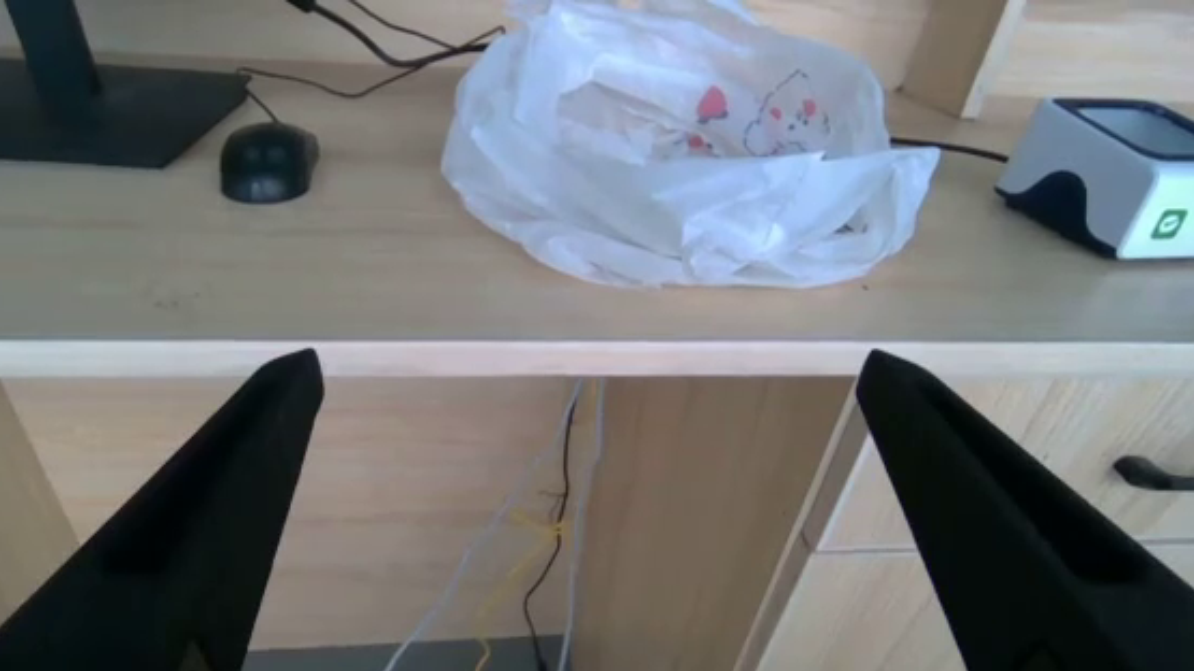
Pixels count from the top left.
**Question:** Before I do anything, I need to know how wide the black mouse is. Give it in cm. Number only.
**Answer:** 5

**Question:** Estimate depth: the black mouse. Give it in cm. Number only.
**Answer:** 41

**Question:** dist the black mouse to the white barcode scanner in cm? Number only.
**Answer:** 50

**Question:** Of the white shopping bag and the white barcode scanner, which one is farther from the camera?
**Answer:** white shopping bag

